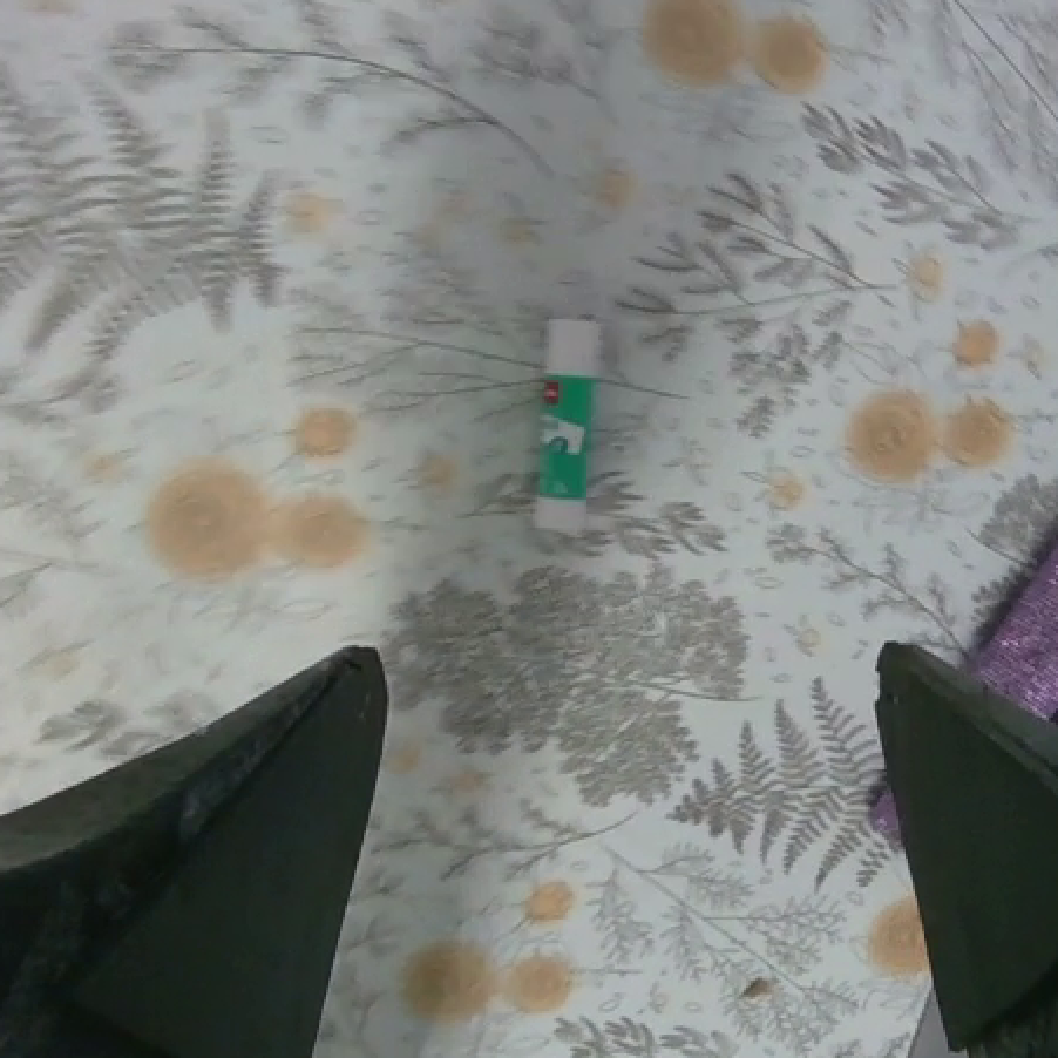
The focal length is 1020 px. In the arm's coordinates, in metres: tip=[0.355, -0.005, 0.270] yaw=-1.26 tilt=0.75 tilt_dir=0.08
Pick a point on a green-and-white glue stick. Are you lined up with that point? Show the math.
Green-and-white glue stick: at (571, 367)
Spot straight below the gripper: (501, 490)
Offset right in the picture ≈ 0.027 m
Offset up in the picture ≈ 0.048 m
Picture right, in the arm's axes = (cos(yaw), sin(yaw)) = (cos(-1.26), sin(-1.26)) = (0.306, -0.952)
Picture up, in the arm's axes = (-sin(yaw), cos(yaw)) = (0.952, 0.306)
Move = offset right · picture right + offset up · picture up = 0.027 · (0.306, -0.952) + 0.048 · (0.952, 0.306) = (0.054, -0.011) m
Goal = tip + move = (0.355, -0.005) + (0.054, -0.011) = (0.409, -0.016) m
Length of the move = √(0.054² + (-0.011)²) = 0.055 m
Lined up (within 0.02 m)? 0.055 ≥ 0.02, so no
